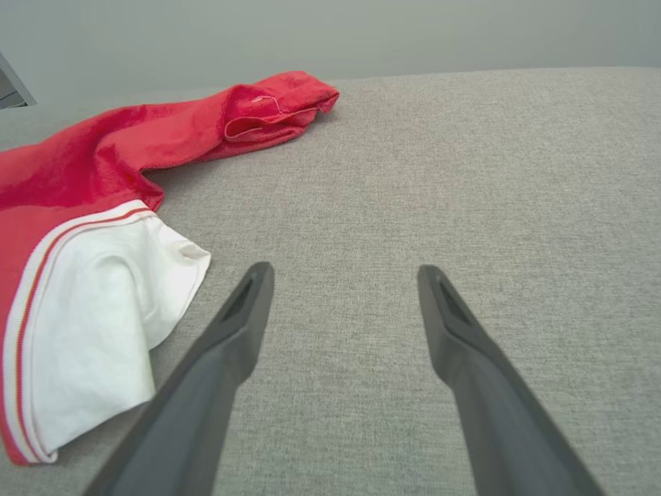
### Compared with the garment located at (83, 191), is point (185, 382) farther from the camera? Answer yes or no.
no

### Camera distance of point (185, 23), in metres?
0.555

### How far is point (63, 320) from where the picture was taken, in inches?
6.2

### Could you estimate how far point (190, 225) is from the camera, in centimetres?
23.5

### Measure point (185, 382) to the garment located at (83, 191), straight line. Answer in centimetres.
23.2

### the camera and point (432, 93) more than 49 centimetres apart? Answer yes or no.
no

